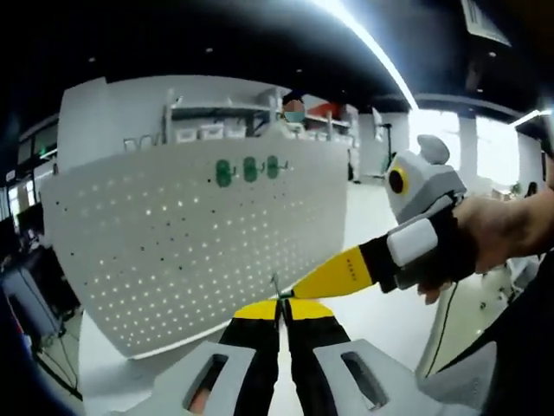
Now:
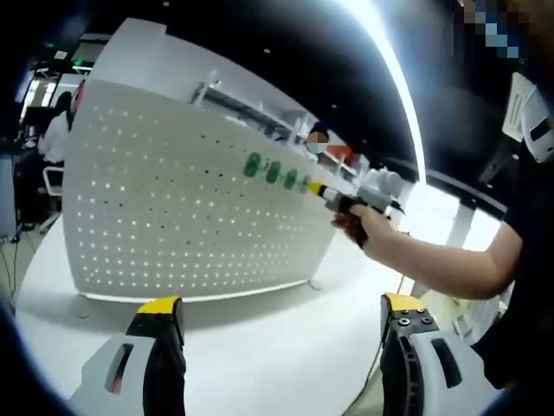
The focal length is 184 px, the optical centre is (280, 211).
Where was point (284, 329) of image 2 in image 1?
hidden
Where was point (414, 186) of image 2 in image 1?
[408, 115]
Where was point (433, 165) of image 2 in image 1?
[418, 89]
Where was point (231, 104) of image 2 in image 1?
[201, 113]
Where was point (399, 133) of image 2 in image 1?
[372, 71]
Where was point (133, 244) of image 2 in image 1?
[150, 300]
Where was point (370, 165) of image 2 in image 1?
[360, 111]
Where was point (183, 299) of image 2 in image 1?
[221, 325]
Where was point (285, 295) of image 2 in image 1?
hidden
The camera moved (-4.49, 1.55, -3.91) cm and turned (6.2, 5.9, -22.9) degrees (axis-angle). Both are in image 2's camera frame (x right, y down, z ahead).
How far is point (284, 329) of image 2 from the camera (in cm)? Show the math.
In image 1: hidden, so can't triangulate
Depth by eye ≈ 37.0 cm
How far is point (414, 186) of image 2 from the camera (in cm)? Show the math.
In image 1: (408, 115)
Lens distortion: too large to triangulate
Depth by eye ≈ 420.8 cm
